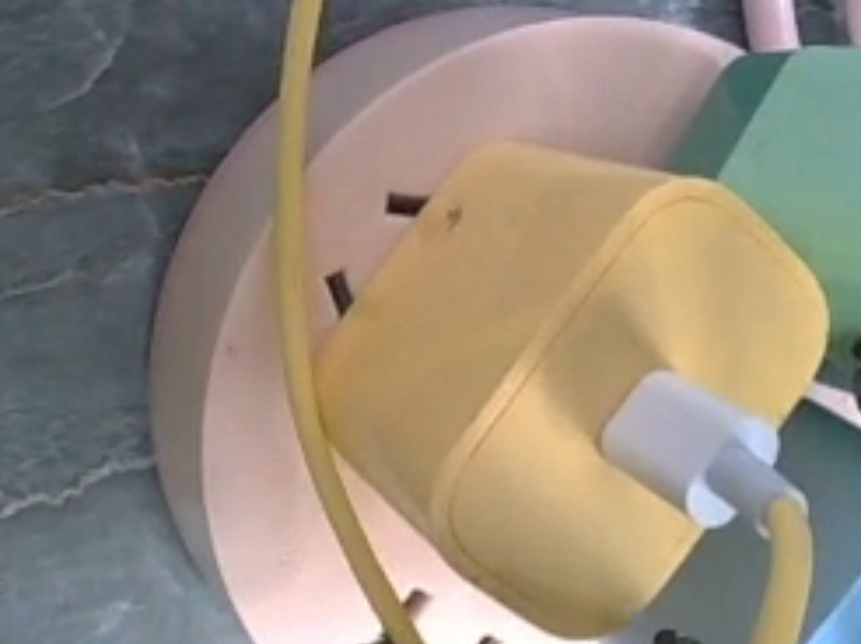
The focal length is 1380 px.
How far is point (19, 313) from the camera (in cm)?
16.8
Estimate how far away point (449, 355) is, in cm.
12.4
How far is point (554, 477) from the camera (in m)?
0.113
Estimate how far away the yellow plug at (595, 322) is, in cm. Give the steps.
True size ≈ 3.9 cm
Edge pixels: (437, 544), (698, 179)
Size in pixels = √((698 - 437)² + (544 - 179)²) = 449 px
Distance = focal length · true size / size in pixels = 1380 · 3.9 / 449 = 12.0 cm
